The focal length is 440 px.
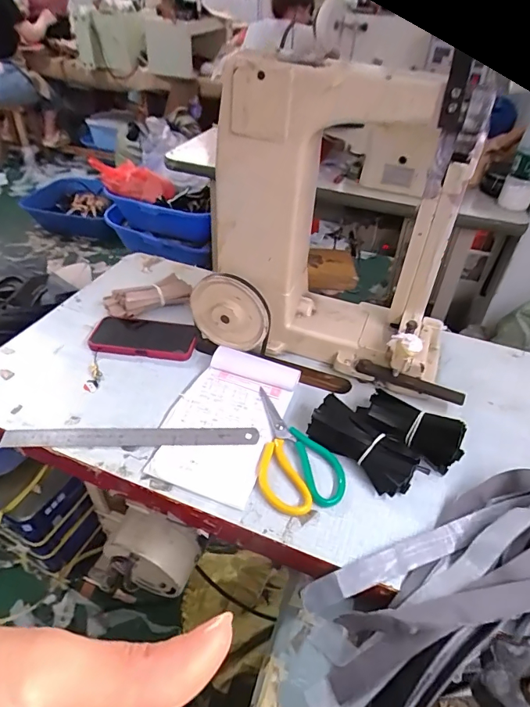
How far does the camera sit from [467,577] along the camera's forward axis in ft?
1.448

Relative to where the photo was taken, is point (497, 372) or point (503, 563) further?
point (497, 372)

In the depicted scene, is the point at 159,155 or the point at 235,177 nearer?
the point at 235,177

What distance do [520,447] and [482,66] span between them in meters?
1.315

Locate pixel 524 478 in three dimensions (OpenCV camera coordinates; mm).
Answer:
(303, 145, 510)

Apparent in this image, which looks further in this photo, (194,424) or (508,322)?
(508,322)

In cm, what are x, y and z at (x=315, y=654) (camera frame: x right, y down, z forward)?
(5.2, 31.2, 45.4)

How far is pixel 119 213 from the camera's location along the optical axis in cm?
185.7

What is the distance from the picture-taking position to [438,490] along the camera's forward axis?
54.3 centimetres

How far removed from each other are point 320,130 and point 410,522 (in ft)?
1.588

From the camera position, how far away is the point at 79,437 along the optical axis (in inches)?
22.39

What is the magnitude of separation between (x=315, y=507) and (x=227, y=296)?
310 millimetres

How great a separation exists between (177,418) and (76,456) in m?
0.133

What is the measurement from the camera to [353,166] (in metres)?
1.653

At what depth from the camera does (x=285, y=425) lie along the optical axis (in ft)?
1.955

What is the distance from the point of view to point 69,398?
24.45 inches

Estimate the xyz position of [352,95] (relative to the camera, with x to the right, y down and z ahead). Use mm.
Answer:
(93, -274, 464)

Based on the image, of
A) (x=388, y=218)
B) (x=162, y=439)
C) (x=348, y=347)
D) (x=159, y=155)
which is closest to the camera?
(x=162, y=439)

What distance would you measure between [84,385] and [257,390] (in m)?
0.252

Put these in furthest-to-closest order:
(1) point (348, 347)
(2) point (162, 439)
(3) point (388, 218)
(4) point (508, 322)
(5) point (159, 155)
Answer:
(5) point (159, 155) → (3) point (388, 218) → (4) point (508, 322) → (1) point (348, 347) → (2) point (162, 439)

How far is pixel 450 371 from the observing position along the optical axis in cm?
72.7

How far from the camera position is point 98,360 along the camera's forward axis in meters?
0.683

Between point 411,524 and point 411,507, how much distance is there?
1.07 inches
